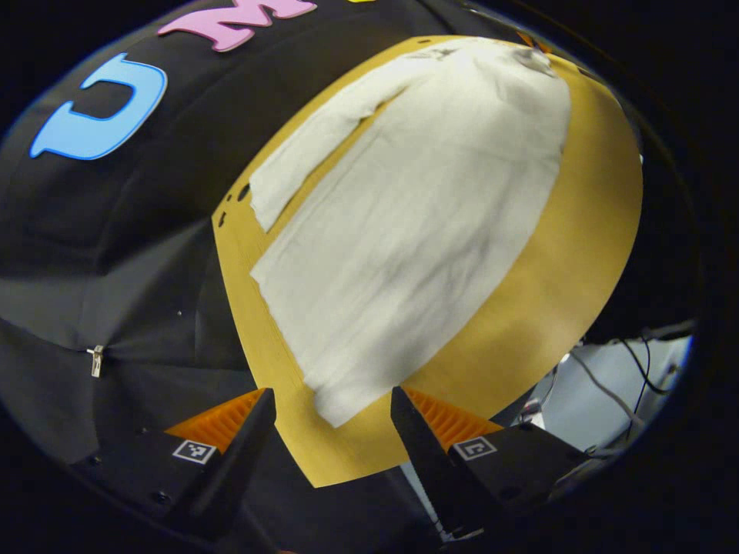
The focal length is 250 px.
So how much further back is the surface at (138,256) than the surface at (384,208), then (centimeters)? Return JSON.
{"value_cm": 18.1}
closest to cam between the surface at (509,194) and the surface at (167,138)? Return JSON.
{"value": "surface at (509,194)"}
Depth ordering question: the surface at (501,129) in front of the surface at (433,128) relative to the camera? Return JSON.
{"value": true}
